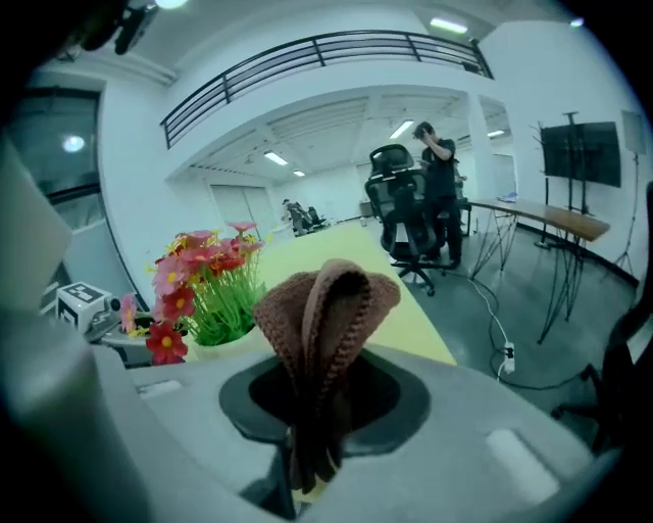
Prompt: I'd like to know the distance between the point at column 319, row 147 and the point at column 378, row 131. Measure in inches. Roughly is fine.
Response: ~68 in

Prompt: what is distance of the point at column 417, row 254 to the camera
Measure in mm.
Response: It's about 1093 mm away.

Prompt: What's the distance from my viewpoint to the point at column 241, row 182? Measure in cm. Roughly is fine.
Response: The camera is 430 cm from the point at column 241, row 182.

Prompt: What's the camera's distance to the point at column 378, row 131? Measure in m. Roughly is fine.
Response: Estimated at 3.29 m.

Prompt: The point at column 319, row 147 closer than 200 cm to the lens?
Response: No.

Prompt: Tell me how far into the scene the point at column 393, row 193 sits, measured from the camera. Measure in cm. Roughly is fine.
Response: Roughly 101 cm from the viewpoint.

